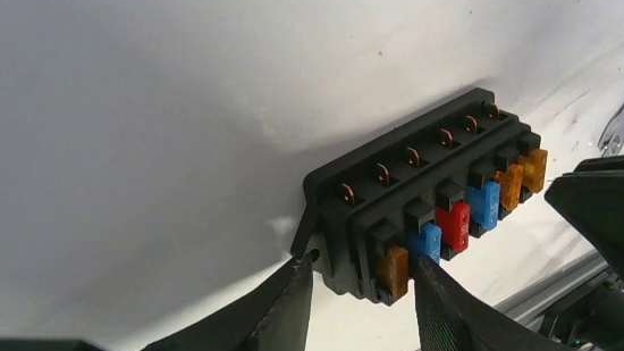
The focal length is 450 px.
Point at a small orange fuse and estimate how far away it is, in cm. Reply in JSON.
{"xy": [511, 181], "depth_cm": 17.1}
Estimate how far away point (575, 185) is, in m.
0.173
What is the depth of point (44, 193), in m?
0.099
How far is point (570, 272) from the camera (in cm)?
39.8
